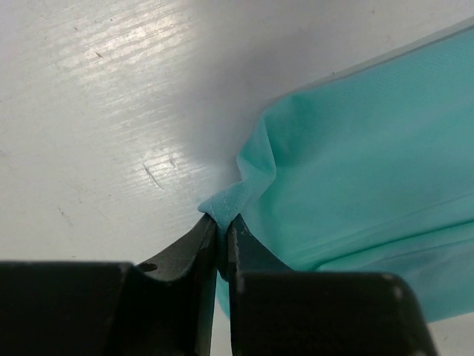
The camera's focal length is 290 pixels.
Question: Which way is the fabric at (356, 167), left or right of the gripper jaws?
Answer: right

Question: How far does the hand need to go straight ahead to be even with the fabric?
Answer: 38 millimetres

